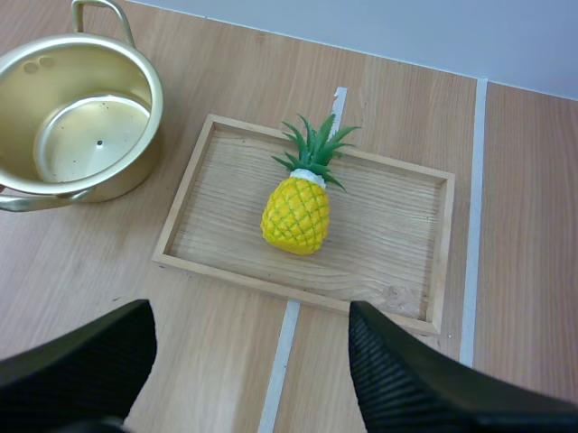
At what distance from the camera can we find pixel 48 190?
0.886 ft

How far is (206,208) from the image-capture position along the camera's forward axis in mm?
343

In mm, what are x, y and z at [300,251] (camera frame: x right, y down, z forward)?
(8, 27, 302)

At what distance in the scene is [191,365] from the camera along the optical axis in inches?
11.98

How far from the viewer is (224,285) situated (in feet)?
1.076

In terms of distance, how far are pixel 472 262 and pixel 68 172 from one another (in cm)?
41.6

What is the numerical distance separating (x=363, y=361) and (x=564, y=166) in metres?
0.417

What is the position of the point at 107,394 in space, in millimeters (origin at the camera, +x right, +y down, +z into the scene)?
(-47, 45, 88)

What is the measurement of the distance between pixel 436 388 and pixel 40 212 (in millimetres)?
393

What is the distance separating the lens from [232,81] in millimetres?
401

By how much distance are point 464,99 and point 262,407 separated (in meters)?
0.395

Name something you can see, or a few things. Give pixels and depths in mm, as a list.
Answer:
- pineapple (295,216): 285 mm
- tray (388,238): 342 mm

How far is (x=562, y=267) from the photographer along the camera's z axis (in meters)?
0.350

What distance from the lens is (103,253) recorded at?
332 mm

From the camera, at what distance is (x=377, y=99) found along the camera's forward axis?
40.3 centimetres

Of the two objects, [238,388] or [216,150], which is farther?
[216,150]

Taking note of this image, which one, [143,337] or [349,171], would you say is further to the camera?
[349,171]

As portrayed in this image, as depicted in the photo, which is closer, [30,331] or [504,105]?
[30,331]
